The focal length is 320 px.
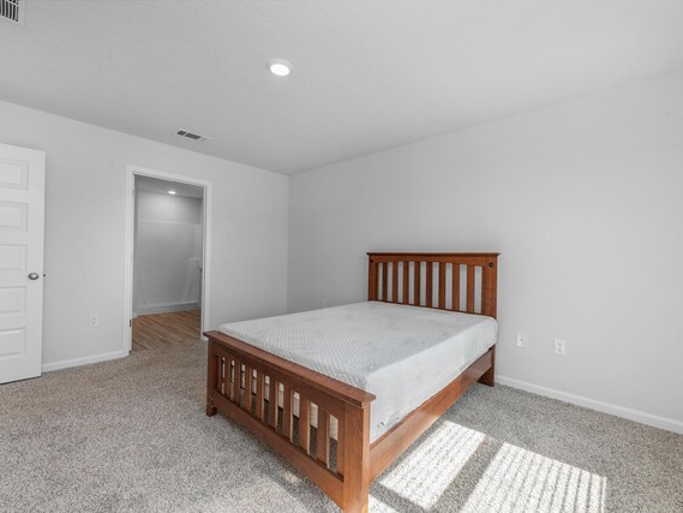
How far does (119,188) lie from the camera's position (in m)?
3.37

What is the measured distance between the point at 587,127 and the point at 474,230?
1.12 m

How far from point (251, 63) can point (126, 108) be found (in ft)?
4.76

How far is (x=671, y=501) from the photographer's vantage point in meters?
1.48

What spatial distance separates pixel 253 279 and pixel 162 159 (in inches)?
75.0

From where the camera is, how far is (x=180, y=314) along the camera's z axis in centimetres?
590

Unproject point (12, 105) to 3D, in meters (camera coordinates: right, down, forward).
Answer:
(-2.83, -1.30, 2.74)

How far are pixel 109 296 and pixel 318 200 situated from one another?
2.72 metres

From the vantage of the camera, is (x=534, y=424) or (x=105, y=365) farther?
(x=105, y=365)

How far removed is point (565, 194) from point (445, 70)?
4.51 feet

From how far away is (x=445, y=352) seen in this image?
74.6 inches

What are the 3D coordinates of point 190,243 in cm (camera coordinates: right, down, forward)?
(-302, -26, 638)

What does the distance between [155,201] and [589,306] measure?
21.2 ft

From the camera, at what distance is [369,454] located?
131 cm

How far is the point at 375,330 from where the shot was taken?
2.17m

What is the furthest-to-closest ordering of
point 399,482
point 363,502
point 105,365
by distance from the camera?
point 105,365 > point 399,482 > point 363,502

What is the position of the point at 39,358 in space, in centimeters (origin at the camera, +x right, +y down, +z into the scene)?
(-264, 89, 279)

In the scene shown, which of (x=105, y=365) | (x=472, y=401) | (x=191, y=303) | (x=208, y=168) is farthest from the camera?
(x=191, y=303)

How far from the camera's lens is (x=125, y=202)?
11.2 ft

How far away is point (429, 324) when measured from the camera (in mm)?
2366

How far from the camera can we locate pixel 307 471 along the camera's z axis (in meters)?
1.47

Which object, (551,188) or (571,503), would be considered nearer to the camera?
(571,503)
